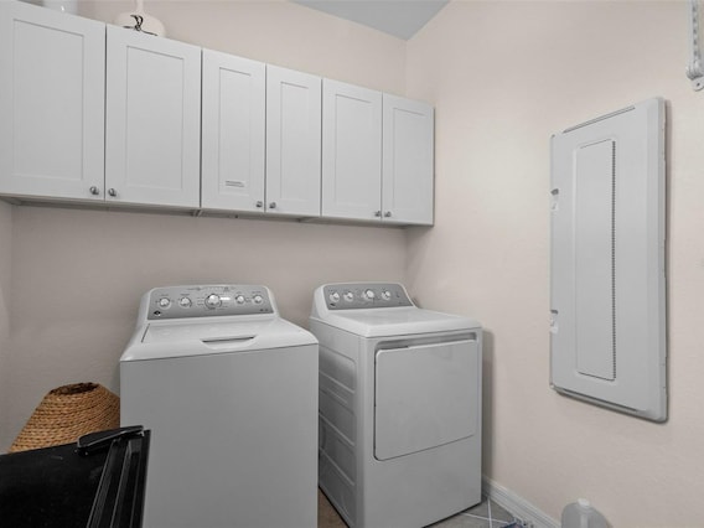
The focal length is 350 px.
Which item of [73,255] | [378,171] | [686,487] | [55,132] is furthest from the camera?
[378,171]

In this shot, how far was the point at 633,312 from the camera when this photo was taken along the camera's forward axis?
134 cm

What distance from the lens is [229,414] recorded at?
133 cm

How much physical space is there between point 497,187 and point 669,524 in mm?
1543

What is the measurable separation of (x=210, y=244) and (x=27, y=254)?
82 cm

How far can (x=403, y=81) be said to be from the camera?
2694 mm

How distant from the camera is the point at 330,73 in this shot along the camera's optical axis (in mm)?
2405

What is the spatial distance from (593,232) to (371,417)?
48.3 inches

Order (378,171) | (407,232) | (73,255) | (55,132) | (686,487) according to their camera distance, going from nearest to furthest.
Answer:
(686,487)
(55,132)
(73,255)
(378,171)
(407,232)

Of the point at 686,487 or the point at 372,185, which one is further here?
the point at 372,185

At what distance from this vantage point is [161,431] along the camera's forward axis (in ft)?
4.04

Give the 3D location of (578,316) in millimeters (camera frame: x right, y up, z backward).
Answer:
(968, -226, -1530)

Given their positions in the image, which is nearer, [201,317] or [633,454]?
[633,454]

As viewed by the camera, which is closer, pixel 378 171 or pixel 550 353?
pixel 550 353

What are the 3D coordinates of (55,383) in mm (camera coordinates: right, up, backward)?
(-1464, -590, -1734)

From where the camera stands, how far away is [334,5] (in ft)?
7.58

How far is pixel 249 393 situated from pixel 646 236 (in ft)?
5.21

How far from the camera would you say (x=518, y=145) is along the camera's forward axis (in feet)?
6.02

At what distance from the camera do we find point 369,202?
2.18 m

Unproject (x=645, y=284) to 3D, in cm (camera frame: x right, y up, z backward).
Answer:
(107, -7, -131)

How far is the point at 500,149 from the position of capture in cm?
194

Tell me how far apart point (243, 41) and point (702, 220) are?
7.82ft

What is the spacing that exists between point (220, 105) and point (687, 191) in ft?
6.51
